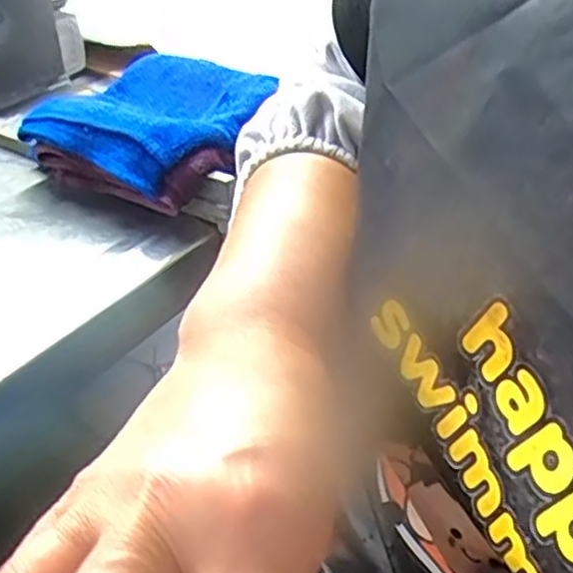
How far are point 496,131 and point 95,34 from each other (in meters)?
0.54

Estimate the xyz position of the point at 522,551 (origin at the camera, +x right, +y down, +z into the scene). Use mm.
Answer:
(68, 76, 210)

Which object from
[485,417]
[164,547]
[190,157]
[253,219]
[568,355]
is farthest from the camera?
[190,157]

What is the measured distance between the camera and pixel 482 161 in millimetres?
222

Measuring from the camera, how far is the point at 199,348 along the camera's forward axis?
0.805ft

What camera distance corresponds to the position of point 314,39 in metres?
1.12

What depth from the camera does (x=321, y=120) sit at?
327mm

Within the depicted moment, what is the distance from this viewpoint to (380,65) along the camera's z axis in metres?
0.25

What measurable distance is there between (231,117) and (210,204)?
0.247 feet

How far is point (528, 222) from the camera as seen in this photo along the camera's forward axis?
209mm

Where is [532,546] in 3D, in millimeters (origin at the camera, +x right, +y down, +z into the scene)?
(69, 73, 204)

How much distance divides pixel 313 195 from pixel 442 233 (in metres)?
0.08

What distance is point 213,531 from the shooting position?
0.18m

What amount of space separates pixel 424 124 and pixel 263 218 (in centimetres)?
9.3

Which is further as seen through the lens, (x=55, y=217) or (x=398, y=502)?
(x=55, y=217)

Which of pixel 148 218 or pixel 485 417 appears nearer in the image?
pixel 485 417

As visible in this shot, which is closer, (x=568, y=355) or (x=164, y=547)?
(x=164, y=547)

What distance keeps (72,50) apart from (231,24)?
0.38m

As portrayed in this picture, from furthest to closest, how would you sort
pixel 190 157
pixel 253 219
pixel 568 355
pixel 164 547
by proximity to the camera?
1. pixel 190 157
2. pixel 253 219
3. pixel 568 355
4. pixel 164 547

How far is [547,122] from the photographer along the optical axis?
20.3 centimetres

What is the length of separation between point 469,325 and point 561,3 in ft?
0.30

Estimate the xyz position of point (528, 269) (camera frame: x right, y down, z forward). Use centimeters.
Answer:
(6.8, -0.5, 20.8)

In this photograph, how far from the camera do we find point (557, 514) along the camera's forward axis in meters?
0.20
